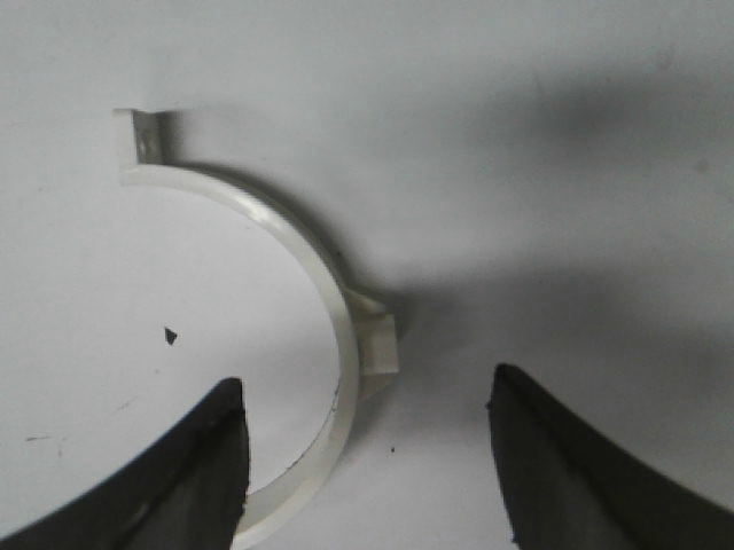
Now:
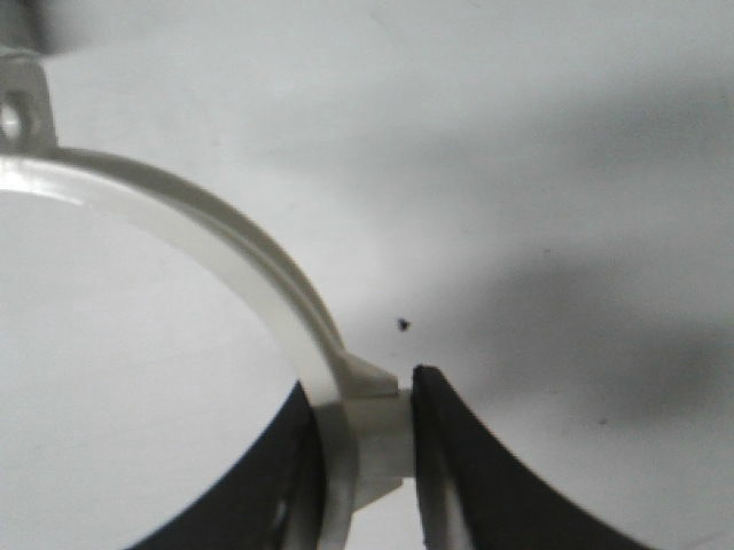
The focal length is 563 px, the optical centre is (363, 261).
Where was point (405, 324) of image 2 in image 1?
[177, 334]
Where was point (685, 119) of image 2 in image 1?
[483, 109]
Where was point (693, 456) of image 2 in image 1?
[494, 480]
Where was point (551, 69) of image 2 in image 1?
[335, 44]
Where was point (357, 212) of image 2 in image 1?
[116, 202]
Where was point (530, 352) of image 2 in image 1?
[318, 366]
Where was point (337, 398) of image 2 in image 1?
moved
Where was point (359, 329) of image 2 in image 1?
[123, 339]
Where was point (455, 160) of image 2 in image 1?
[229, 146]
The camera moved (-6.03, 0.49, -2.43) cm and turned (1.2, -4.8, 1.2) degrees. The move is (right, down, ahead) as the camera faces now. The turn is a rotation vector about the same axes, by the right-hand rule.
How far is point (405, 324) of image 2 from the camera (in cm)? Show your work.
Same point in image 1: (177, 334)
Lens distortion: small
Corrected for the turn = (177, 334) rotated by (-1.2, 4.8, -1.2) degrees = (229, 347)
Parallax in x = 229 - 405 = -176 px
Pixels from centre = 229 - 363 = -134 px
Depth = (focal length * move right - pixels from centre * move ahead) / parallax = (563 * (-6.03) - (-134) * (-2.43)) / (-176) = (-3394.89 - 325.62) / (-176) = -3720.51 / (-176) = 21.1 cm
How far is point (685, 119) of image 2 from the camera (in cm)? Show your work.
Same point in image 1: (483, 109)
Lens distortion: small
Corrected for the turn = (483, 109) rotated by (-1.2, 4.8, -1.2) degrees = (529, 115)
Parallax in x = 529 - 685 = -156 px
Pixels from centre = 529 - 363 = 166 px
Depth = (focal length * move right - pixels from centre * move ahead) / parallax = (563 * (-6.03) - 166 * (-2.43)) / (-156) = (-3394.89 - (-403.38)) / (-156) = -2991.51 / (-156) = 19.2 cm
